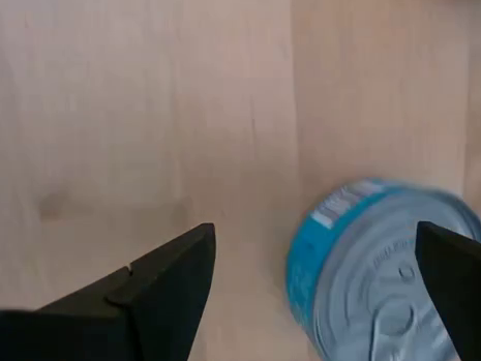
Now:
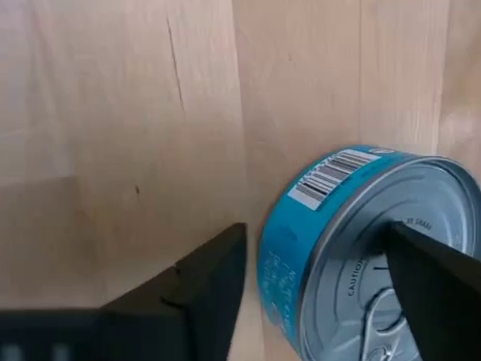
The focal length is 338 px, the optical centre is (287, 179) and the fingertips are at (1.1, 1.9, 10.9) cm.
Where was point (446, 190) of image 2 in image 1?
[449, 219]
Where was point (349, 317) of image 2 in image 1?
[358, 319]
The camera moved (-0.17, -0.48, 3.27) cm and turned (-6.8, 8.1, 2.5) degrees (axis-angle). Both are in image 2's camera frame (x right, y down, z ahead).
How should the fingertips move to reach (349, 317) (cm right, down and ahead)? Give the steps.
In image 1: (358, 319)
Lens distortion: small
Corrected for the turn = (358, 319) rotated by (6.8, -8.1, -2.5) degrees = (312, 270)
Shift in y = 270 - 317 = -47 px
Pixels from centre = 270 - 179 = 91 px
Depth = (focal length × move down - pixels from centre × move ahead) / shift = (338 × (-0.48) - 91 × 3.27) / (-47) = (-162.24 - 297.57) / (-47) = -459.81 / (-47) = 9.8 cm
Right of the camera = (x - centre x) × depth / focal length = (349 - 287) × 9.8 / 338 = 1.8 cm
Down from the camera = (y - centre y) × depth / focal length = (317 - 179) × 9.8 / 338 = 4.0 cm
From the fingertips = (right, down, depth) - fingertips = (1.8, 4.0, 9.8) - (1.1, 1.9, 10.9) = (0.7, 2.1, -1.1) cm
If I closed now, would that point be between the fingertips? maybe
